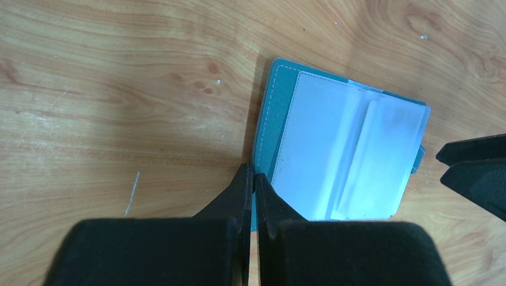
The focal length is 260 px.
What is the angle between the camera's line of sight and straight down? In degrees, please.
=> 31 degrees
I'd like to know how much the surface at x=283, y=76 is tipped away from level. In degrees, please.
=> 9 degrees
